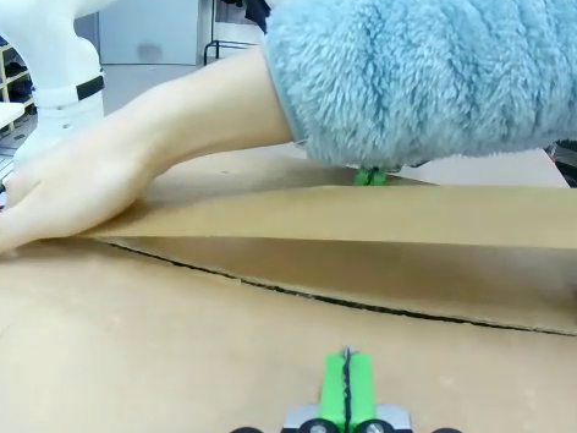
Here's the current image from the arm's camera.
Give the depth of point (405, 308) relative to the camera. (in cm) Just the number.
19.1
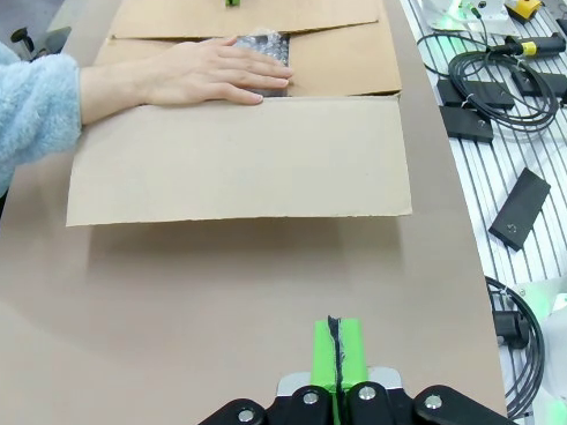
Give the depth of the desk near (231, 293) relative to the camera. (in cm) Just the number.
42.0
